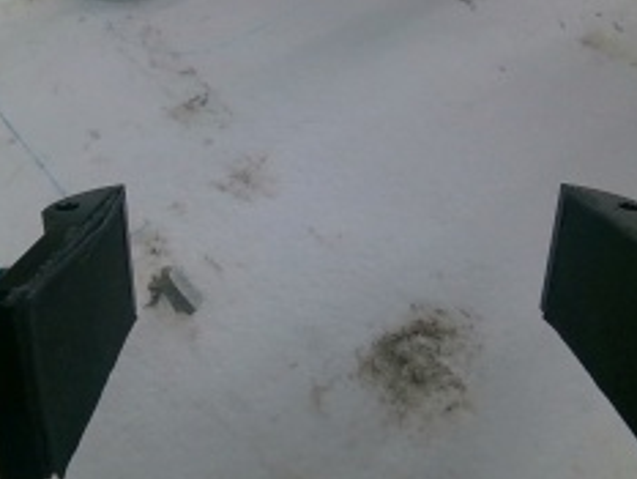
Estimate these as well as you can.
Please determine how far apart the spot at (x=425, y=338) and the spot at (x=621, y=78) are. [cm]
12.8 cm
For this image, determine the depth of the spot at (x=509, y=472). [cm]
13.5 cm
In three-dimensional space, how far apart are the spot at (x=539, y=283) and the spot at (x=583, y=56)? [cm]
10.3 cm
